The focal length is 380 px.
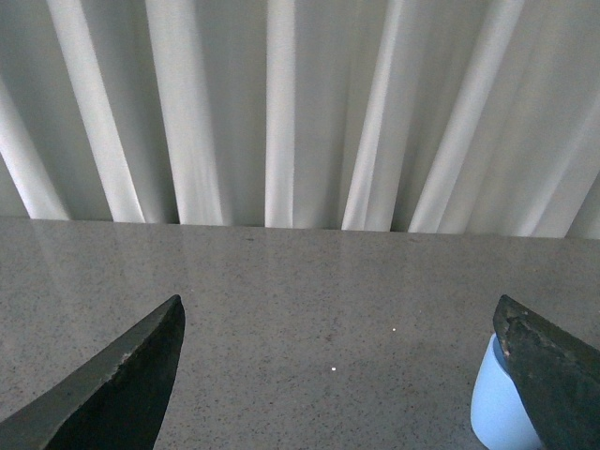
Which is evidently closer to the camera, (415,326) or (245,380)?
(245,380)

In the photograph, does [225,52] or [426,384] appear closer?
[426,384]

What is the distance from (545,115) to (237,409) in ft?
1.922

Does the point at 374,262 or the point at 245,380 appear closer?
the point at 245,380

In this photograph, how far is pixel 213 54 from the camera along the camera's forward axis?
20.45 inches

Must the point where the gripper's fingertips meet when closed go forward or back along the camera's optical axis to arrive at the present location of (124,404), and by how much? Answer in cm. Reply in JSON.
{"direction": "back", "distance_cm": 3.0}

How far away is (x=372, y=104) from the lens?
1.763 feet

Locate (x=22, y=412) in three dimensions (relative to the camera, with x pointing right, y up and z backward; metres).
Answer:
(-0.046, -0.030, -0.061)

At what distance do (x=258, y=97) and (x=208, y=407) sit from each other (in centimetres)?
42.8

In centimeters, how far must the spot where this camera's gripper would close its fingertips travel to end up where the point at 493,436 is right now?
32.7

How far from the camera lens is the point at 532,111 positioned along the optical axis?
0.552 metres

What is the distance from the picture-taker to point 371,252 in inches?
24.24

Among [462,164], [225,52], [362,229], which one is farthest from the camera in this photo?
[362,229]

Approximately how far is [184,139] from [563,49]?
21.74 inches

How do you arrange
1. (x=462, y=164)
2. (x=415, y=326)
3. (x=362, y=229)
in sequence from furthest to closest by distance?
(x=362, y=229)
(x=462, y=164)
(x=415, y=326)

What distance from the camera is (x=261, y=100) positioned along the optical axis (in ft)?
1.868

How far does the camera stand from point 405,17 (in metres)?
0.464

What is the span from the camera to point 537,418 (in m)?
0.084

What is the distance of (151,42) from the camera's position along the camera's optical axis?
507 mm

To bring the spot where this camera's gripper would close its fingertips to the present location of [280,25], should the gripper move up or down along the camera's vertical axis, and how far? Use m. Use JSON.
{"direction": "up", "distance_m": 0.284}

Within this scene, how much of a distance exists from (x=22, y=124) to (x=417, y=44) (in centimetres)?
60.2

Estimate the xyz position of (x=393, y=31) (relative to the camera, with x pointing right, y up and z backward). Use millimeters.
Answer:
(120, 253, -472)

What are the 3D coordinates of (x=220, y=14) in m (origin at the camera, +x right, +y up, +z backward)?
(-0.105, 0.290, -0.498)

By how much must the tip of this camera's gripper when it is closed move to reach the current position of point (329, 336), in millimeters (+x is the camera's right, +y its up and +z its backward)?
(29, -109, -360)

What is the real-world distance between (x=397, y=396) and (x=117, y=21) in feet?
1.938

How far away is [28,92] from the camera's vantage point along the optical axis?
569mm

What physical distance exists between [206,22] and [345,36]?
0.188 m
